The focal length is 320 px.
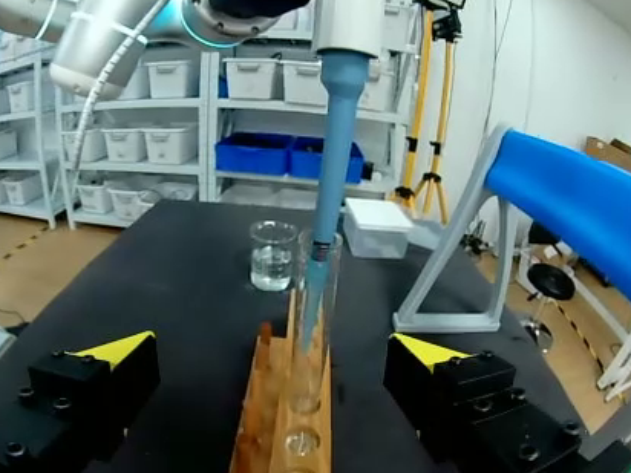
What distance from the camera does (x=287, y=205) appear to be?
2.063 metres

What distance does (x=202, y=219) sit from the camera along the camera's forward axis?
2.107ft

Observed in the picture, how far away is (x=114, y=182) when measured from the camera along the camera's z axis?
203.0cm

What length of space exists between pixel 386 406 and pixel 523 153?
0.279 metres

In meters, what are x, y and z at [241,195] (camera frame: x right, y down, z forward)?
(-0.496, -0.278, 2.118)

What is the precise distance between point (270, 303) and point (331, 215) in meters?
0.318

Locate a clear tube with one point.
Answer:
[319, 267]

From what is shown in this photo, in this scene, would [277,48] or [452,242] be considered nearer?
[452,242]

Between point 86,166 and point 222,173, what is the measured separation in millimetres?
1026

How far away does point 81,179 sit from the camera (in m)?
2.129

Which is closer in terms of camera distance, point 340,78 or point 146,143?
point 340,78

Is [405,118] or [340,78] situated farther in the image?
[405,118]

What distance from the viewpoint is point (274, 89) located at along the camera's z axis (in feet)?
5.532

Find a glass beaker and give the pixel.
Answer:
(273, 254)

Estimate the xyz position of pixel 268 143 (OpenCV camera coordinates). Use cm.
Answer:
(-32.4, -66.5, 221.6)

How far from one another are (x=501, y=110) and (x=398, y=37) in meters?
1.246

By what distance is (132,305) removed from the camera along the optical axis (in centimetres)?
37.2

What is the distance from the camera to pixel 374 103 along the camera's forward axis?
1652 millimetres

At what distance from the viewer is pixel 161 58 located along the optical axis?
1905mm
